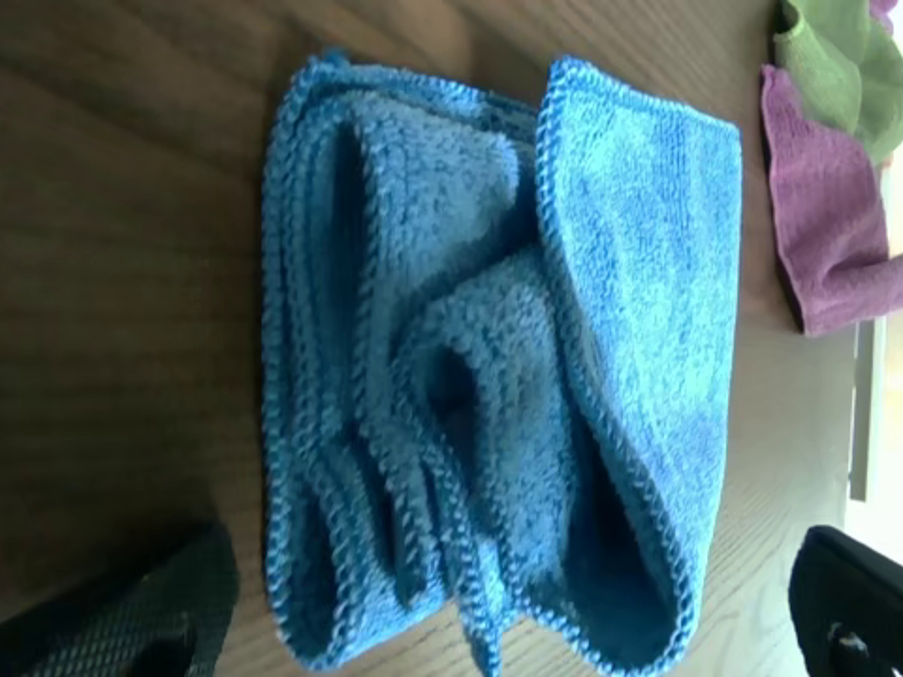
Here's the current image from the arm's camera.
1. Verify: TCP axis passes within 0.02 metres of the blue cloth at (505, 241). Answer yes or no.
No
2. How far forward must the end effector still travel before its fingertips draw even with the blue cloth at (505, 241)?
About 4.5 centimetres
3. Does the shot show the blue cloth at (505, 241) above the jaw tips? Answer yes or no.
Yes
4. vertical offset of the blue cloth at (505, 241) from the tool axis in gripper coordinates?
3.7 centimetres up
